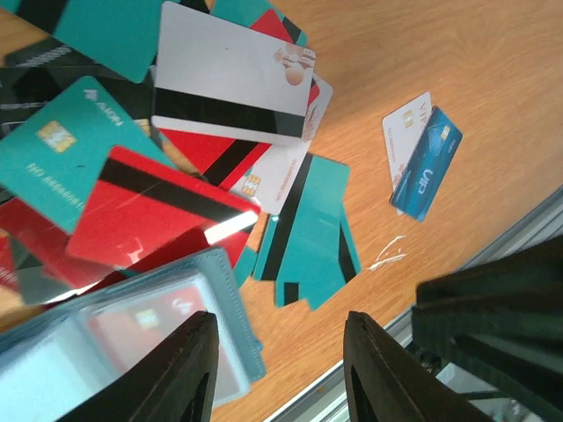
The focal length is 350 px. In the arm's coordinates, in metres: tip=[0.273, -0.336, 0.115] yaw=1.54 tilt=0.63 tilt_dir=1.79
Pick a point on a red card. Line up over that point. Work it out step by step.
Red card: at (44, 239)
Where the gripper would land: (170, 226)
Error right in the image ~ -0.053 m
Error up in the image ~ 0.003 m
Image right, in the arm's axes = (cos(yaw), sin(yaw)) = (cos(1.54), sin(1.54)) = (0.031, 1.000)
Image up, in the arm's axes = (-sin(yaw), cos(yaw)) = (-1.000, 0.031)
Move = error right * image right + error up * image up = -0.053 * (0.031, 1.000) + 0.003 * (-1.000, 0.031) = (-0.005, -0.053) m
Goal = tip + move = (0.273, -0.336) + (-0.005, -0.053) = (0.268, -0.389) m
Distance to move = sqrt((-0.005)**2 + (-0.053)**2) = 0.053 m
Lined up to begin with (within 0.02 m)? 0.053 >= 0.02, so no
